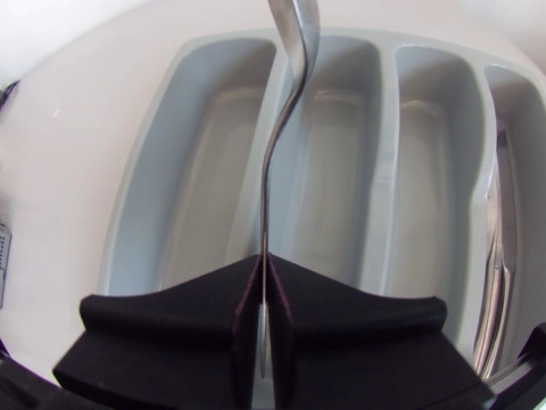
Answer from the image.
The picture puts the surface at column 332, row 101 at a depth of 18.4 cm.
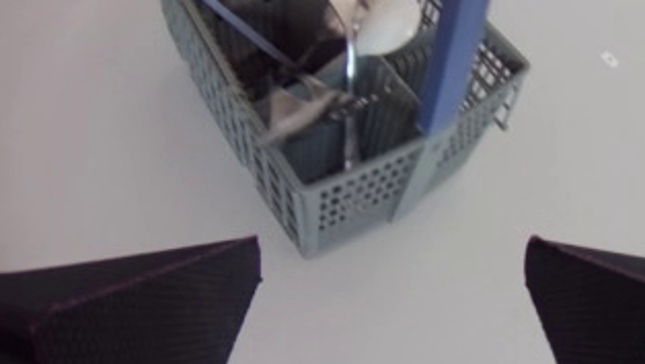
The picture puts the surface at column 251, row 159 at a depth of 28.5 cm.
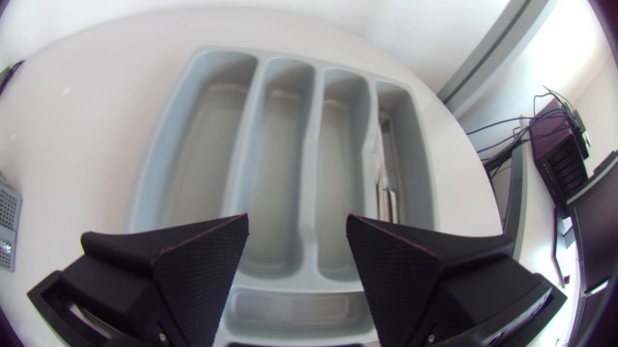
The picture puts the surface at column 323, row 226 at a depth of 21.0 cm.
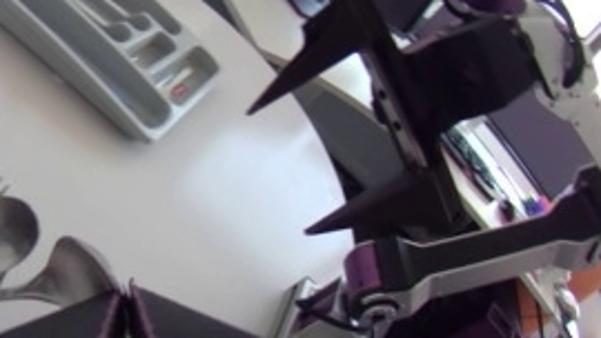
The picture puts the surface at column 510, row 101 at a depth of 24.8 cm.
